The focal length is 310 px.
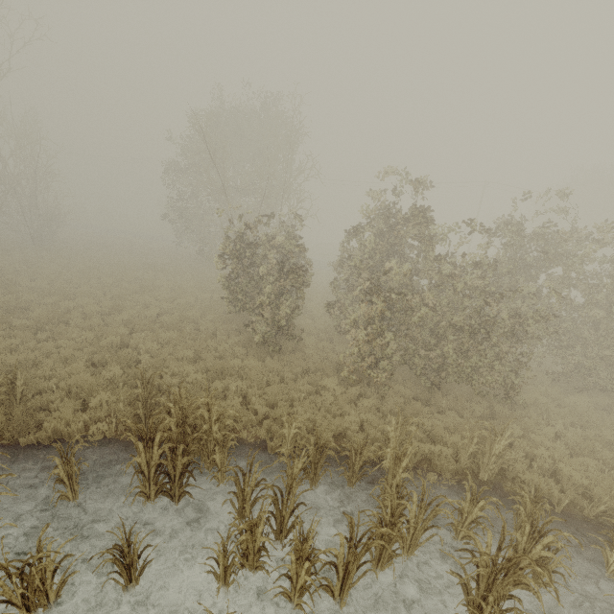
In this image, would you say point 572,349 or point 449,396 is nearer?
point 449,396

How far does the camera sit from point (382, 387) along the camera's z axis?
1020cm

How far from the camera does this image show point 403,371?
12.0 meters

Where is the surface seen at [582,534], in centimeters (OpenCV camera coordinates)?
(554, 457, 616)

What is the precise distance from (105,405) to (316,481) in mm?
5473

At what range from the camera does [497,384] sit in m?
9.07

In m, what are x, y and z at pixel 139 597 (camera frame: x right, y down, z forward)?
(-2.46, 4.26, 4.51)

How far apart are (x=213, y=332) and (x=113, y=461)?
23.0 feet

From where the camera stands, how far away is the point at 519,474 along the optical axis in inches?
274

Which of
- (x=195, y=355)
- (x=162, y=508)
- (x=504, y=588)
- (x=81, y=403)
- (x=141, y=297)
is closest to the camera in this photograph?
(x=504, y=588)

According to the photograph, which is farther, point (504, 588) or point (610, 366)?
point (610, 366)

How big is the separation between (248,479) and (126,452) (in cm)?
329

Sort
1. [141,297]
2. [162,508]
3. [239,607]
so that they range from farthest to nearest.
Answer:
[141,297] > [162,508] > [239,607]

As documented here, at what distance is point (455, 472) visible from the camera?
24.0ft

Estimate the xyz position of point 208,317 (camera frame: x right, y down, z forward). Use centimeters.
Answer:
(-451, 46, 1409)

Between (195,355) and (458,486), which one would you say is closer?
(458,486)

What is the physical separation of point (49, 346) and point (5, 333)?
2.28 m

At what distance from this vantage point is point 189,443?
18.0 ft

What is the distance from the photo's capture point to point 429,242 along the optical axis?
10.4 m

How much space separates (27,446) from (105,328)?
5944 millimetres

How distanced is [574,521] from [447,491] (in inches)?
99.7

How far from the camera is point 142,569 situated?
451cm
